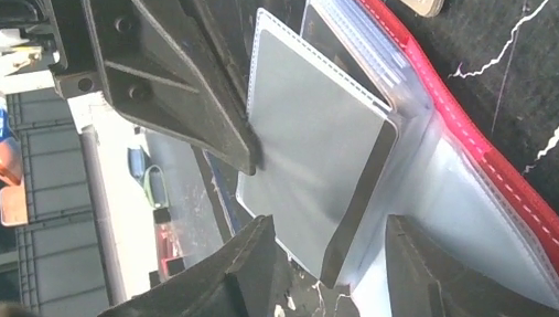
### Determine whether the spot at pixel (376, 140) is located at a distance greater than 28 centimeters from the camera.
No

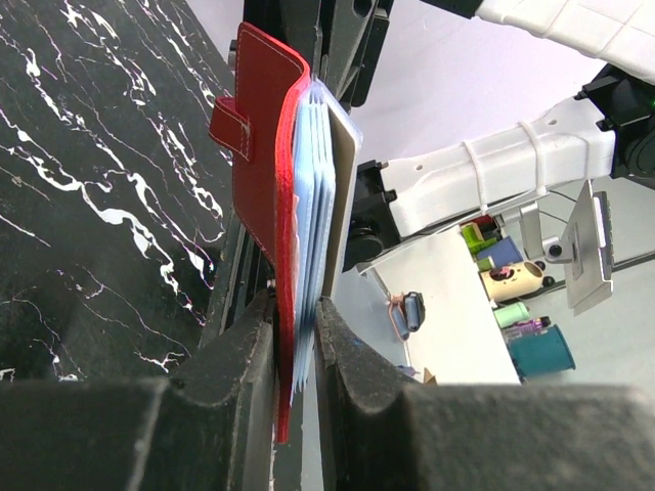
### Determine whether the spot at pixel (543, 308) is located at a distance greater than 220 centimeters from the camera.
Yes

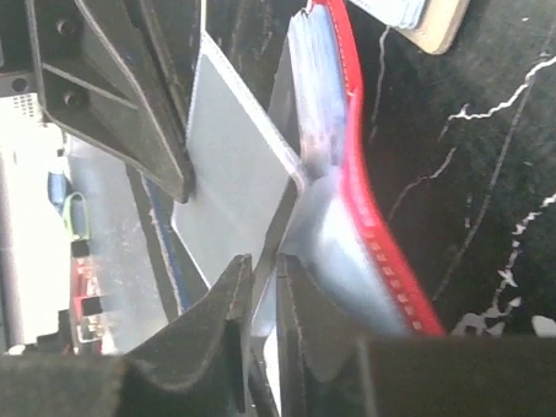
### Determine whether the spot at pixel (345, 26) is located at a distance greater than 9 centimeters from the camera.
Yes

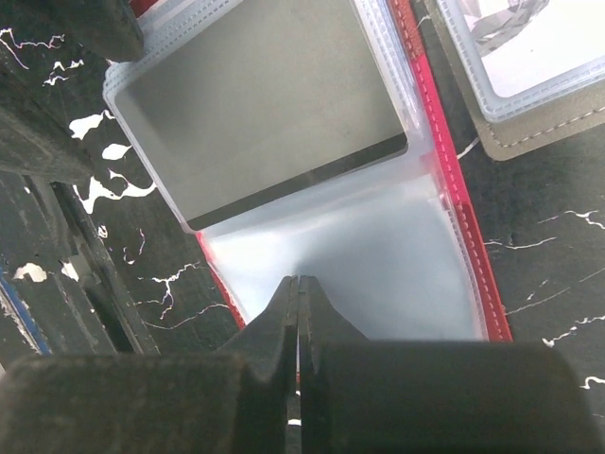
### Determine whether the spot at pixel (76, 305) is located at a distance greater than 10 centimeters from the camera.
Yes

